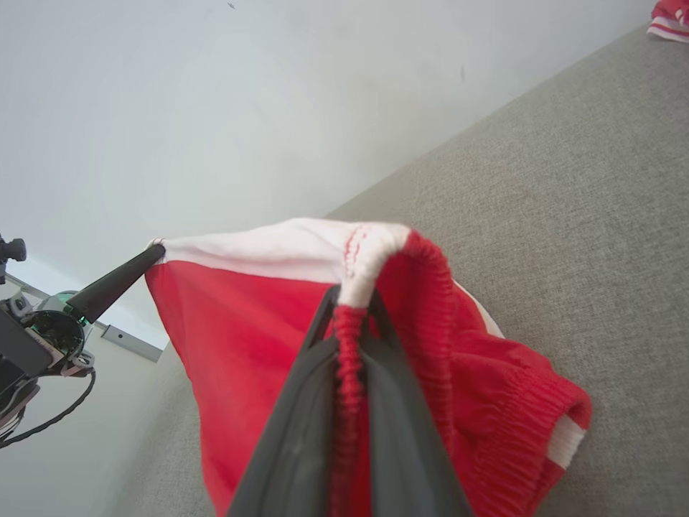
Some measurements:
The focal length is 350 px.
Operator: Distance of the point at (626, 432) from the lens? (in m) Answer in JSON.
Robot: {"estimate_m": 0.108}
Operator: How far is it from the point at (236, 115) over to the point at (197, 70)? (in m) Answer in JSON.
Robot: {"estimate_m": 0.073}
Operator: how far away is the point at (380, 83) from the camera in this shot
(in m) Answer in JSON.
Robot: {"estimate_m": 0.435}
Operator: From where the camera sits, does the point at (102, 64) lie nearer than the point at (634, 260)? Answer in JSON.
Robot: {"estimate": false}
